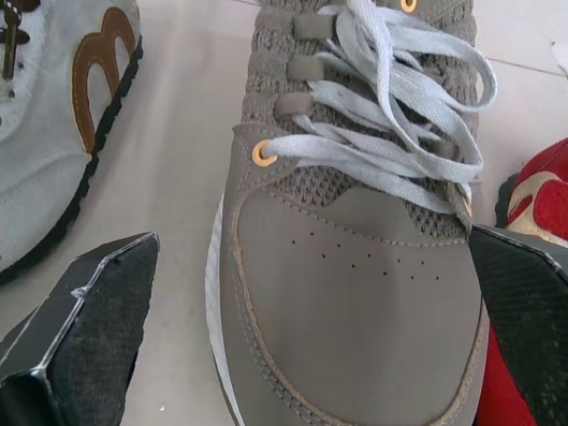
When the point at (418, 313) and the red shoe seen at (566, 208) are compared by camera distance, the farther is the red shoe seen at (566, 208).
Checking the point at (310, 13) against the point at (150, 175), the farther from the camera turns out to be the point at (150, 175).
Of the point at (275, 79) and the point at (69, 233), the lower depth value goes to the point at (275, 79).
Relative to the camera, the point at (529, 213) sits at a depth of 15.8 cm.
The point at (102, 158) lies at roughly 17.6 cm from the camera.
